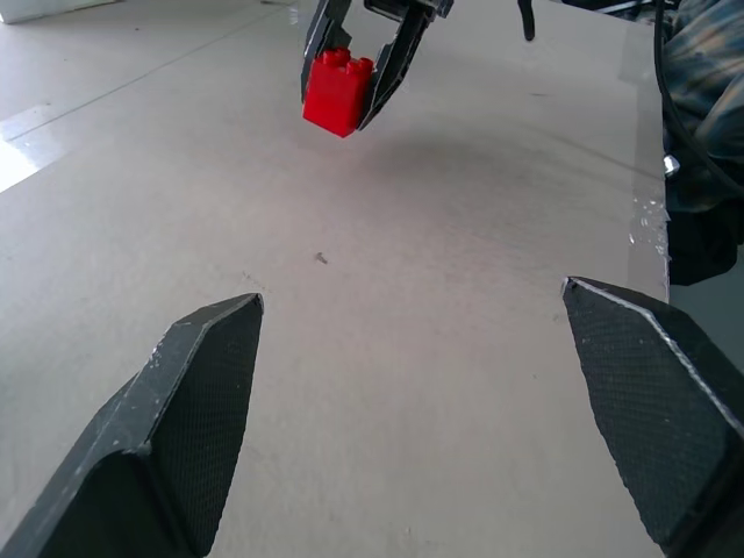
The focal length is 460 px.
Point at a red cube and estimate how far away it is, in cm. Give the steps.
Pixel: (340, 78)
Edge pixels: (326, 127), (347, 49)
Size in pixels = √((347 - 326)² + (127 - 49)²) = 81 px
Actual size ≈ 4.4 cm
Distance from the camera = focal length × actual size / size in pixels = 460 × 4.4 / 81 = 25.0 cm
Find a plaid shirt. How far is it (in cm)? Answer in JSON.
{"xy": [703, 51], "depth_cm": 74.6}
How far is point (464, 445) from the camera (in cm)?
17.1
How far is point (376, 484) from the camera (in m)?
0.16
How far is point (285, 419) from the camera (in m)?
0.17
